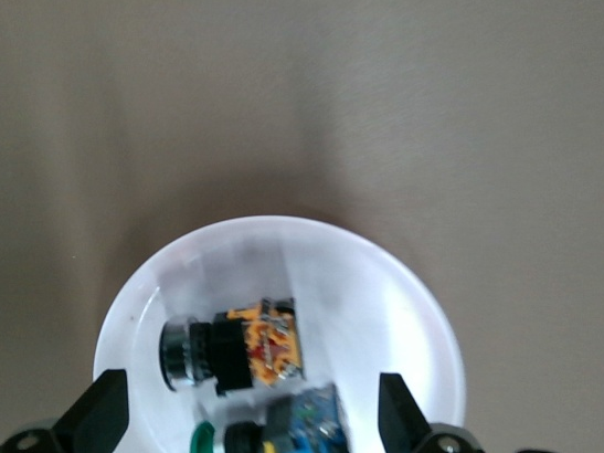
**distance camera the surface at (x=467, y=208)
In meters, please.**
It's 0.216 m away.

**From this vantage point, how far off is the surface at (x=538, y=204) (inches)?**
I'd say 8.5 in.

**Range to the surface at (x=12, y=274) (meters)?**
Roughly 0.226 m.

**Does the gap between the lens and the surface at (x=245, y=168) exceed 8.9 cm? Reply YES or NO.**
YES

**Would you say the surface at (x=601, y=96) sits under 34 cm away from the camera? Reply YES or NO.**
YES

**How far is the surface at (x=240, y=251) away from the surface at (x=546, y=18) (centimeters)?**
It's about 18.1 cm.

